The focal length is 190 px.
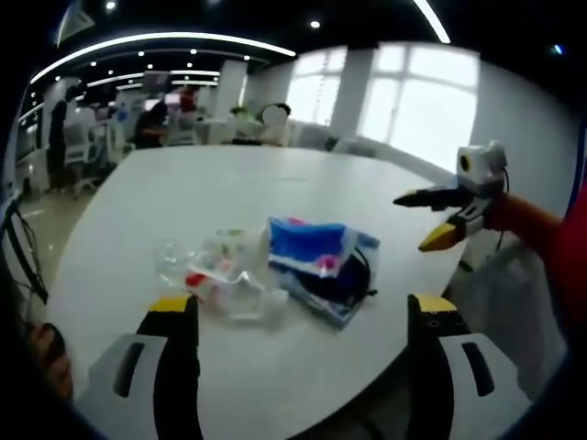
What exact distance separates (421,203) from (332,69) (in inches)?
153.94

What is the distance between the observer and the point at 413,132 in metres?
2.120

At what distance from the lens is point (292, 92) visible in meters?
3.972

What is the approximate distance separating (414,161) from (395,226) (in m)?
2.200

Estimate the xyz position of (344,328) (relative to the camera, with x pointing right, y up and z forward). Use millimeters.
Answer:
(54, -141, 210)

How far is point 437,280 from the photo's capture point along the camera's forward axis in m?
0.317

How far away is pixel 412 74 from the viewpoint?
1.862m

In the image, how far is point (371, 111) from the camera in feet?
8.424

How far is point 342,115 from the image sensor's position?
2990mm

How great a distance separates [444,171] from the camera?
6.090 feet

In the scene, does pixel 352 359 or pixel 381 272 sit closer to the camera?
pixel 352 359

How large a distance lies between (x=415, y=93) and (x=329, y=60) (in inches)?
78.42

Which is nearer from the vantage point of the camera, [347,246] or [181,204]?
[347,246]

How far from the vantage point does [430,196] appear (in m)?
0.242

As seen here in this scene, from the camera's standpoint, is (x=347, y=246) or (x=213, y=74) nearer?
(x=347, y=246)

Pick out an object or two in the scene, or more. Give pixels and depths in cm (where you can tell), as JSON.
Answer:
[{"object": "clear plastic bottle", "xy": [221, 275]}, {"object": "blue pouch", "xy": [316, 262], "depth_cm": 26.9}, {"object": "white table", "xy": [275, 182], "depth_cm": 61.3}]

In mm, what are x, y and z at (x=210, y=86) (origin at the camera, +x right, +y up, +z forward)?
(-2719, 3846, 4423)

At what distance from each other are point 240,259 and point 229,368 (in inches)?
5.10
